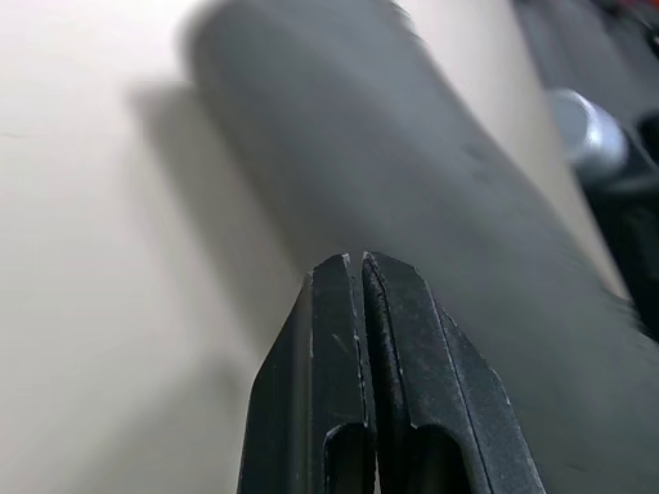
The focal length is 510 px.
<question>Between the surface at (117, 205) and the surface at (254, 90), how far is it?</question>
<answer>4.3 centimetres</answer>
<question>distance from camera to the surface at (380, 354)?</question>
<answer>6.9 centimetres</answer>
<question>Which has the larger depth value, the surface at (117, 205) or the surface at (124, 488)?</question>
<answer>the surface at (117, 205)</answer>
